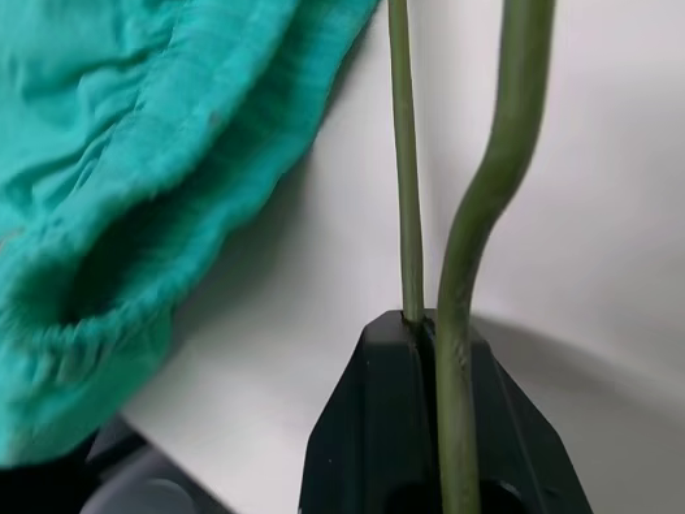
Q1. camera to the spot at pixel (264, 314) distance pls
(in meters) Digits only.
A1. 0.110

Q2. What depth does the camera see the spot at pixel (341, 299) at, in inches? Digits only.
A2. 4.1

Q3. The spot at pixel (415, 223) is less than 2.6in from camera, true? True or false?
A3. false

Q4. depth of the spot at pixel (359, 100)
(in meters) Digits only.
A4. 0.102

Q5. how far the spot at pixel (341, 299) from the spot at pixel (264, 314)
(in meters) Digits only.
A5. 0.017

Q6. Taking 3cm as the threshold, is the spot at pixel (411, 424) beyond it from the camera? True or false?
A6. true

